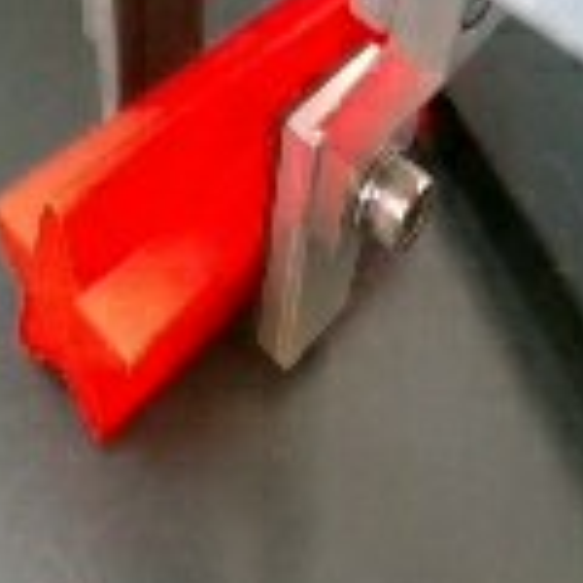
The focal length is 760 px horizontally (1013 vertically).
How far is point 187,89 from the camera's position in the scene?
0.14 m

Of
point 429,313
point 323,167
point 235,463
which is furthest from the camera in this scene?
point 429,313

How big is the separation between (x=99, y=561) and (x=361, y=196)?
0.194 feet

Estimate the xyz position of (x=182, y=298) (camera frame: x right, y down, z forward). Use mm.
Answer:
(-18, 1, 123)

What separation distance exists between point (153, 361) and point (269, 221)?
0.087 feet

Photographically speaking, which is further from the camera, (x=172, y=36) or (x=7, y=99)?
(x=7, y=99)

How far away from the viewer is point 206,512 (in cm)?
12.7

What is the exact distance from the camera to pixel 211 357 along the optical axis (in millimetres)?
145

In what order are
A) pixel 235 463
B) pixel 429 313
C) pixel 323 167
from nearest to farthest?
pixel 323 167 → pixel 235 463 → pixel 429 313

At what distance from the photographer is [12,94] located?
6.82 inches

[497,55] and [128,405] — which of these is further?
[497,55]

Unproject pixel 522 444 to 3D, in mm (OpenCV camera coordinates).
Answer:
(43, 22, 150)

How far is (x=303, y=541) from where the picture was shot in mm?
129

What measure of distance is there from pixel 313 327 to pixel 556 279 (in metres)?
0.06

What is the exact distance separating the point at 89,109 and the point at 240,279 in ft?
0.21

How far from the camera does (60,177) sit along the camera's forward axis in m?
0.12

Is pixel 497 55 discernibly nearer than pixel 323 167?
No

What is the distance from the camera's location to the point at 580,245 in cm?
16.0

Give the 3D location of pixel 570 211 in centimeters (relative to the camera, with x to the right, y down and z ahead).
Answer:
(5.5, -1.1, 16.3)

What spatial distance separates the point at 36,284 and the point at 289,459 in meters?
0.05

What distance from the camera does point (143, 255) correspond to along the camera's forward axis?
0.13 m

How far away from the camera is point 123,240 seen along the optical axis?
124mm

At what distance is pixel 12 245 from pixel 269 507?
2.18 inches
